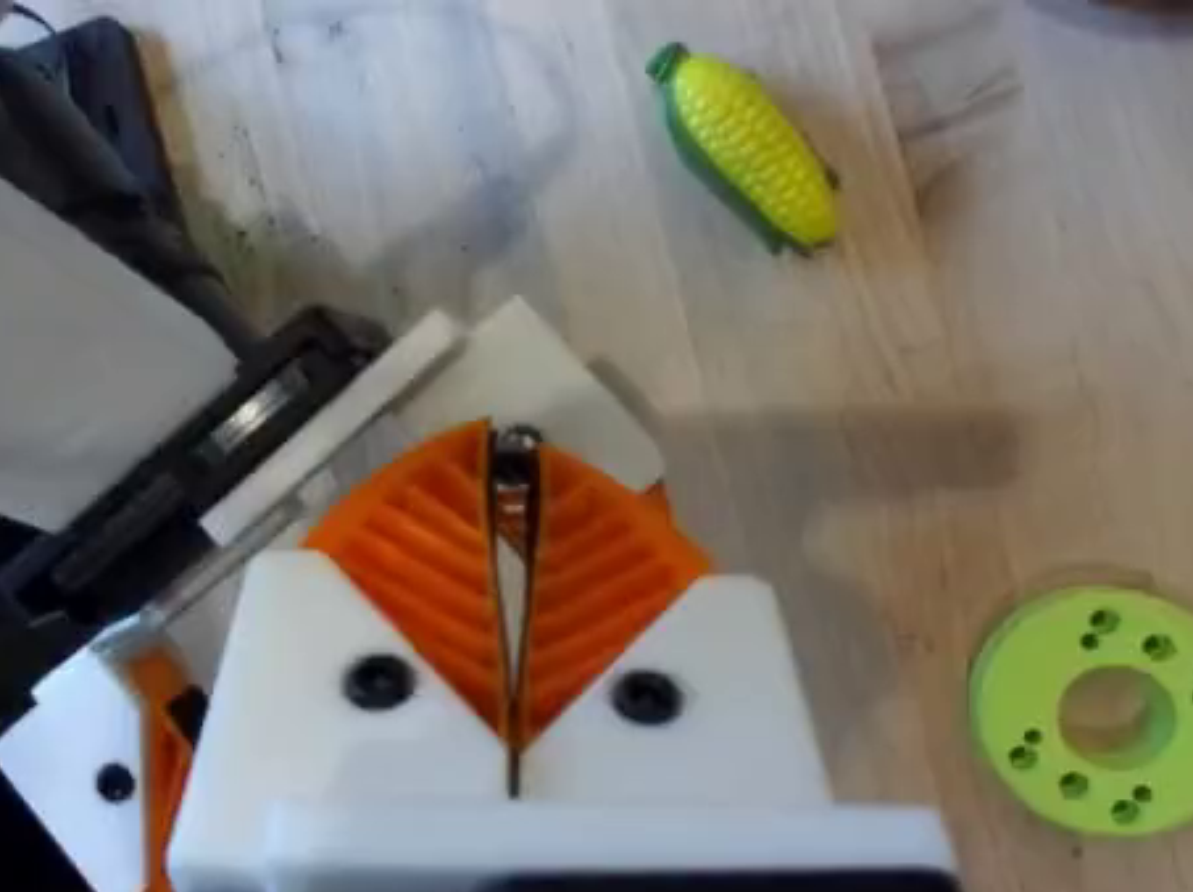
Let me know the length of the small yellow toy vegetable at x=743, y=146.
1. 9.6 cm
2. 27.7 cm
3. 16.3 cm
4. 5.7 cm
1. 9.6 cm
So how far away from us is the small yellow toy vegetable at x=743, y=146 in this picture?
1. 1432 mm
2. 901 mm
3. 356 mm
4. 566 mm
3. 356 mm
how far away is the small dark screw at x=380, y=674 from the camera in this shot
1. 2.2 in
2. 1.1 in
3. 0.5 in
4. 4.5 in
4. 4.5 in
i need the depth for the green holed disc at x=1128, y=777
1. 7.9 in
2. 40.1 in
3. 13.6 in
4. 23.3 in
3. 13.6 in
